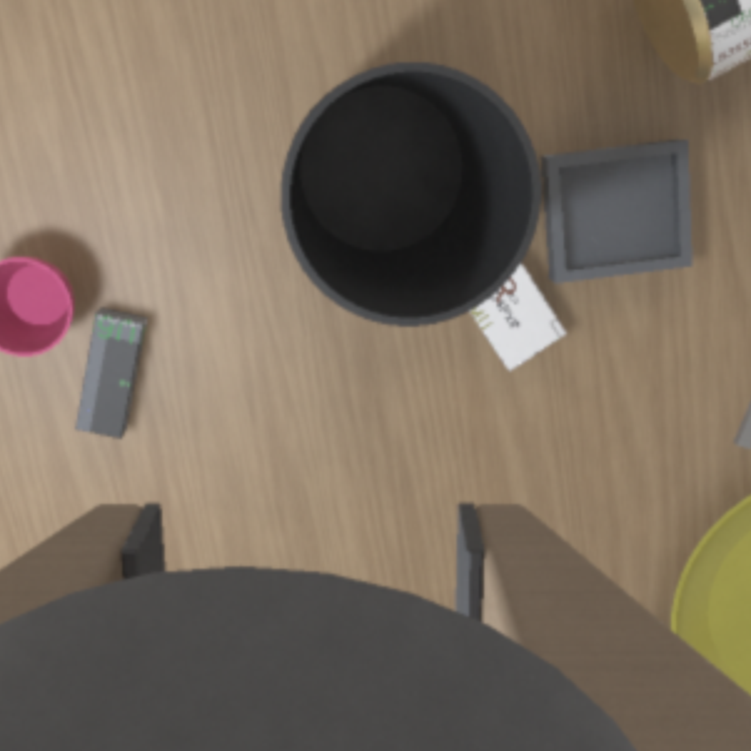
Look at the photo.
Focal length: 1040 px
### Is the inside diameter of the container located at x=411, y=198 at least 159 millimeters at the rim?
no

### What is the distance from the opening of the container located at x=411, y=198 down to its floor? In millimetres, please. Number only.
157

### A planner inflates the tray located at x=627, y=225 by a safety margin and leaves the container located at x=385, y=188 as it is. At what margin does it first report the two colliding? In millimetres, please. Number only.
38

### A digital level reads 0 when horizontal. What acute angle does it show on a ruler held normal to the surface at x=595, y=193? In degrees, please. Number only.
90

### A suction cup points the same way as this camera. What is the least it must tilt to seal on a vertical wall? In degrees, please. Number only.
75

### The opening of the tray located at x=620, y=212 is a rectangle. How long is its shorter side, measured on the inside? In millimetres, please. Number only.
53

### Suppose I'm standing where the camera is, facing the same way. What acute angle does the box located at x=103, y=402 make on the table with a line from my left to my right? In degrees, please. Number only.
77

